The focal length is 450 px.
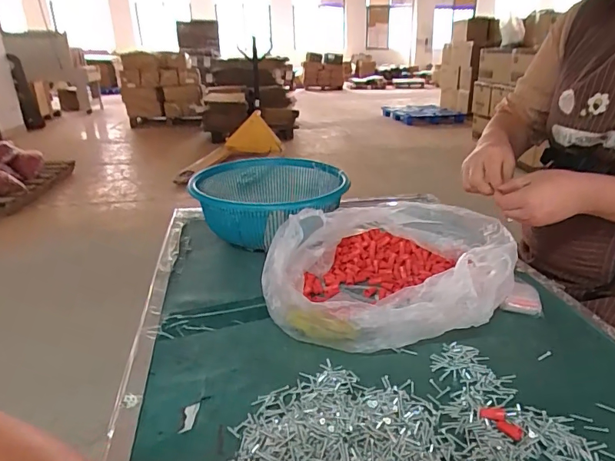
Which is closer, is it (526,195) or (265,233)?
(526,195)

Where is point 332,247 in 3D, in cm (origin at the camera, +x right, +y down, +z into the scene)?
(4.1, 2.7, 74.2)

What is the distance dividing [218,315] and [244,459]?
260 mm

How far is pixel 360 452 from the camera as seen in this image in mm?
386

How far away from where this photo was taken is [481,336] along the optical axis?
566 millimetres

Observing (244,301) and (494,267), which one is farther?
(244,301)

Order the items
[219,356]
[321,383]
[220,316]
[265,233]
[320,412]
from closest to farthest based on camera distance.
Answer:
1. [320,412]
2. [321,383]
3. [219,356]
4. [220,316]
5. [265,233]

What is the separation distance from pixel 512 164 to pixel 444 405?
448 mm

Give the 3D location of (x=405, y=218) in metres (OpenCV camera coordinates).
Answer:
(0.172, -0.021, 0.782)

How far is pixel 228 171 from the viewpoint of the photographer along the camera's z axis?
1.090m

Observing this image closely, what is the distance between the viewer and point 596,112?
0.710 m

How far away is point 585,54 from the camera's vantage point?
0.777 metres

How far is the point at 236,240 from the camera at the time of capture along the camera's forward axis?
2.790ft

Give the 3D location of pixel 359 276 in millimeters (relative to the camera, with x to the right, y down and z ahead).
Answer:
(82, 73, 712)

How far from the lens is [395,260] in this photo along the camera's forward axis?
740 millimetres

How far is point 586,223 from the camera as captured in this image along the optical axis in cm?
71.6

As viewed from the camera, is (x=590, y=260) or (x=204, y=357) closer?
(x=204, y=357)

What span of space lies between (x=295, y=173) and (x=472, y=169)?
16.15 inches

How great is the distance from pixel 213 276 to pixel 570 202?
1.823ft

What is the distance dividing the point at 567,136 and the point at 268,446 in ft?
2.261

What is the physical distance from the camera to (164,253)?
81.5cm

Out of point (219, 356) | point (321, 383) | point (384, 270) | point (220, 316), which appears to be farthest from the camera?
point (384, 270)

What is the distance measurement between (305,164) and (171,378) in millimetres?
594
